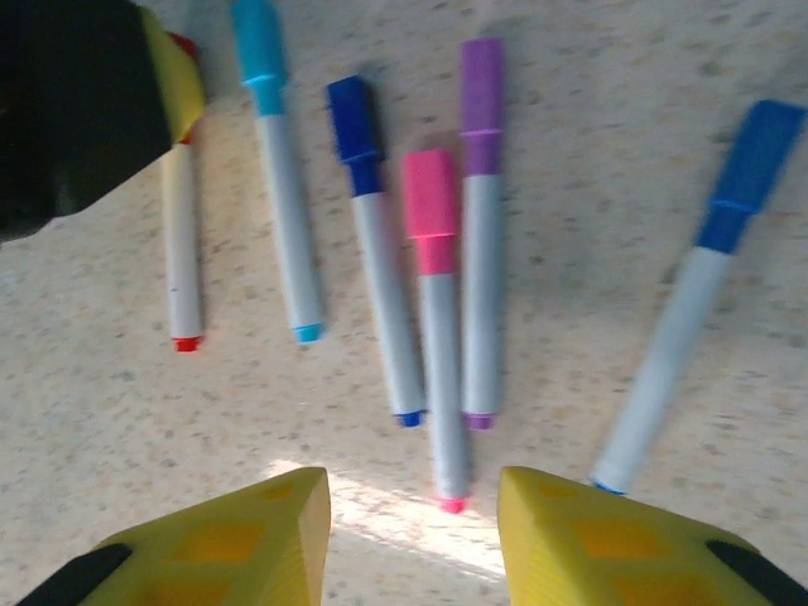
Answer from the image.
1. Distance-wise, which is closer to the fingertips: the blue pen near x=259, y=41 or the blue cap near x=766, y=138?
The blue cap, it's closer.
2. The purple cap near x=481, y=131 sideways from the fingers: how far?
That's 1.9 centimeters right.
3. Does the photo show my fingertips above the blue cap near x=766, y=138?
No.
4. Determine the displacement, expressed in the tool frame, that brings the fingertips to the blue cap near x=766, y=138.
Move the gripper 8.1 centimeters right, 5.8 centimeters up and 4.9 centimeters forward.
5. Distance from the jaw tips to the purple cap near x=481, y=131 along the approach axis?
7.1 centimeters ahead.
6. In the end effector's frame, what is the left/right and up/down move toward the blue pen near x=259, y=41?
In the gripper's frame, pointing the fingers straight at the blue pen near x=259, y=41 calls for a shift of 4.7 centimeters left and 7.9 centimeters up.
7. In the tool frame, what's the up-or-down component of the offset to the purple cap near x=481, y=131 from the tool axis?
Move 5.6 centimeters up.
